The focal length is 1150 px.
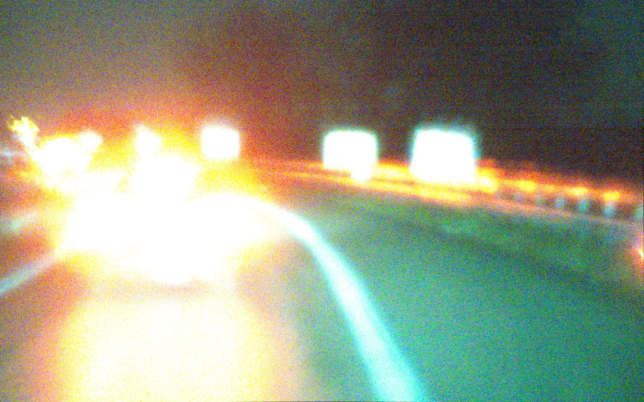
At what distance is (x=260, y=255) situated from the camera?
41.9 ft

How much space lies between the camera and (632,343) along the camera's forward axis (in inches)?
390

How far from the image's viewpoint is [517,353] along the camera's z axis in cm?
931

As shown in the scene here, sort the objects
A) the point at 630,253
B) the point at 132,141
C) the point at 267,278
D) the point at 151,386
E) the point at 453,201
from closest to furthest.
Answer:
the point at 151,386, the point at 267,278, the point at 630,253, the point at 453,201, the point at 132,141

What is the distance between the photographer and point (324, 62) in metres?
40.4

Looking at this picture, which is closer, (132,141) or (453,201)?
(453,201)

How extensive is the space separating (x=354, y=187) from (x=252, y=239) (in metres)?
27.9

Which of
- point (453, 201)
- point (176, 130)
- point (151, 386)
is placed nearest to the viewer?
point (151, 386)

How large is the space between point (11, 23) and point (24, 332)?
21.1 metres

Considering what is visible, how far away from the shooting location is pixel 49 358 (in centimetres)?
899

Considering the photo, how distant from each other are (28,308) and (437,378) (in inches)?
215

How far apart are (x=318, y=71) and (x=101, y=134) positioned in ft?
102

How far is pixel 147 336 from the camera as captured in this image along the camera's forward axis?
397 inches

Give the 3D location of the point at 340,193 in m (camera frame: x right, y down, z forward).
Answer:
(0.72, -0.11, 40.61)

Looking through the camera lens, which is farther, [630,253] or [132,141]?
[132,141]

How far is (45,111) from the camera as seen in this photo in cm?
7432

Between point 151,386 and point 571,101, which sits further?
point 571,101

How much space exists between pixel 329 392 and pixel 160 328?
3.20 m

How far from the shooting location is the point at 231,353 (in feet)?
30.1

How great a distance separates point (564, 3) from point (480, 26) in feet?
10.5

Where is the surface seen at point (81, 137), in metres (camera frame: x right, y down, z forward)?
(-14.13, -3.49, 68.11)

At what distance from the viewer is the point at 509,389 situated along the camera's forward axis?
312 inches

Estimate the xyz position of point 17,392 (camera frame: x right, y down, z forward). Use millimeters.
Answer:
(-2051, 1318, 7800)
